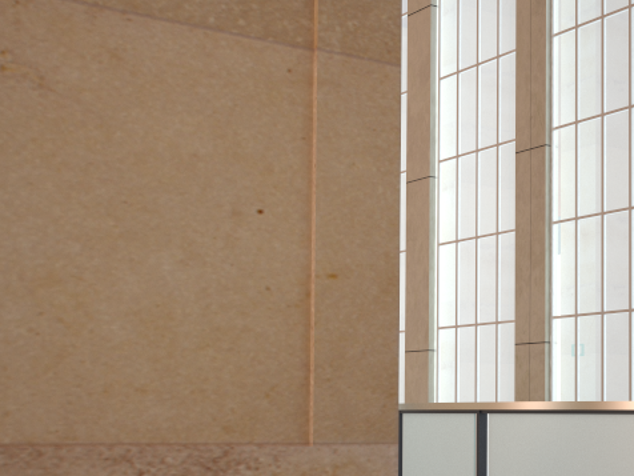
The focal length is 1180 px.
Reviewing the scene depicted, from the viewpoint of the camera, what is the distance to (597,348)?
19764 millimetres

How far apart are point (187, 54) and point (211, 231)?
878 millimetres

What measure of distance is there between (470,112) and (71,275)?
18.5m

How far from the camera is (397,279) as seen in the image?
21.1ft

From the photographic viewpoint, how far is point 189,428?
5.69m

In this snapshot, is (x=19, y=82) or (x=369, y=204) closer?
(x=19, y=82)

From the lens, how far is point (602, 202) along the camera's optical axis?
20.0 meters

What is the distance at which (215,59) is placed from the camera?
6027 mm

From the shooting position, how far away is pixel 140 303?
5639mm

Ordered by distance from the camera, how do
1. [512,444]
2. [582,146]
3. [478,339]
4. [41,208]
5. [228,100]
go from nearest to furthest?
[41,208]
[228,100]
[512,444]
[582,146]
[478,339]

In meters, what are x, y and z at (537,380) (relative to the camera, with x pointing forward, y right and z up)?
(20.70, 3.90, -2.52)

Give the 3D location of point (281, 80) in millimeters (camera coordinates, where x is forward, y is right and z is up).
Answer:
(6222, -183, 806)

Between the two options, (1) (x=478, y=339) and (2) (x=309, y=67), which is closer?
(2) (x=309, y=67)

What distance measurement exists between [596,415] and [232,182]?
20.7 ft

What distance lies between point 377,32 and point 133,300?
2068 mm

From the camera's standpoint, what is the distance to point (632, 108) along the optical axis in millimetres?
19692

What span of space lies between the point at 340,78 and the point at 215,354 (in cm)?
165

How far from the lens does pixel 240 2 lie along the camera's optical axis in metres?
6.15

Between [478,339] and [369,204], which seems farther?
[478,339]

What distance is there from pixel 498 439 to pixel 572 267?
8.74 m

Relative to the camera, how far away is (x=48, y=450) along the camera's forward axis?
5277 millimetres

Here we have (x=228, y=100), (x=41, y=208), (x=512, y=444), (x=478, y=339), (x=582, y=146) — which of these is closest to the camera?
(x=41, y=208)

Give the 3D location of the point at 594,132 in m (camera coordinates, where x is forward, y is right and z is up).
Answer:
(20.37, 4.73, 1.77)
